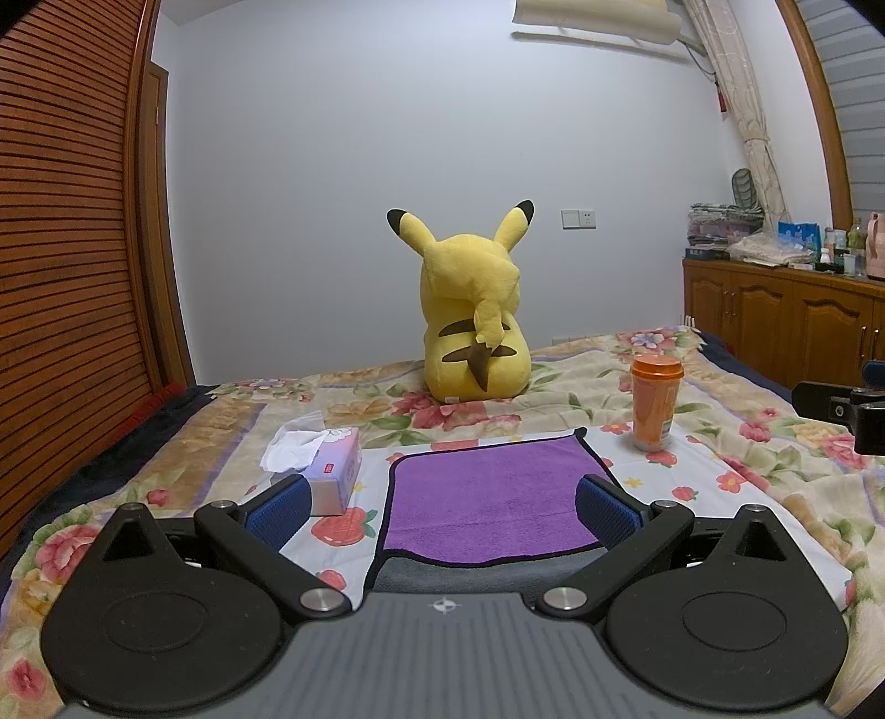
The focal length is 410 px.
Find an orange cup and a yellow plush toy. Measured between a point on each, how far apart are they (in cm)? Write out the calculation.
Orange cup: at (656, 375), depth ≈ 52.2 cm
Yellow plush toy: at (474, 345), depth ≈ 82.0 cm
Gap in the image plane ≈ 24.5 cm
Depth gap = 82.0 - 52.2 = 29.8 cm
Straight-line distance = sqrt(gap in the image plane^2 + depth gap^2) = sqrt(24.5^2 + 29.8^2) = 38.6 cm
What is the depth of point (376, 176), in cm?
166.5
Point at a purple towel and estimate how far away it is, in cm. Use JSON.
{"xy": [493, 503], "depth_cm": 48.5}
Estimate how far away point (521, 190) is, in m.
1.723
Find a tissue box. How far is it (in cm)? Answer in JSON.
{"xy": [333, 470], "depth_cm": 48.4}
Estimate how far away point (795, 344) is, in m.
1.128
